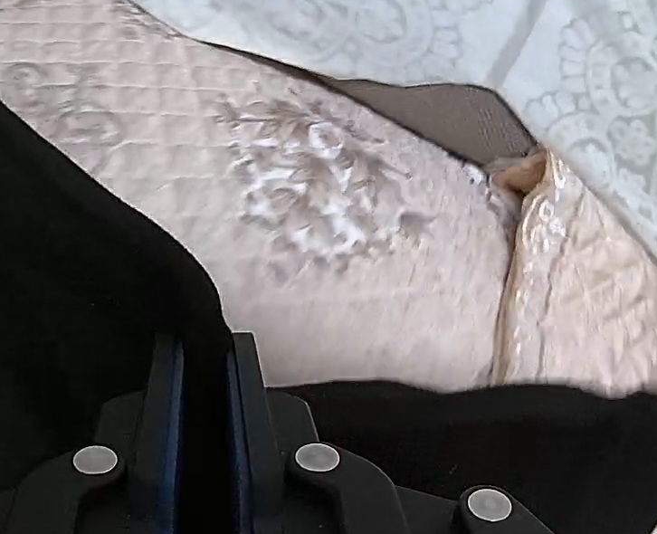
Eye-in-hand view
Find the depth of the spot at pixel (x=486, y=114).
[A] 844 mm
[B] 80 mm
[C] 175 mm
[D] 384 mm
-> D
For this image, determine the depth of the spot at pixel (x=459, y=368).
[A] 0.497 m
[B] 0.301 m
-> B
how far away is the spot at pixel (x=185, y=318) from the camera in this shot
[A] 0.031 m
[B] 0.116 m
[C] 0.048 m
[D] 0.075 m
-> B
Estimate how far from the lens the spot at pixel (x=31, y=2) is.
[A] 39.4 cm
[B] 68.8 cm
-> A
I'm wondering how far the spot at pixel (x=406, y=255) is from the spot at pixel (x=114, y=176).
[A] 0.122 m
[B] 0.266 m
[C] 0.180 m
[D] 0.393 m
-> C
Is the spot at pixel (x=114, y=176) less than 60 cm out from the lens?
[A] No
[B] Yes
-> B
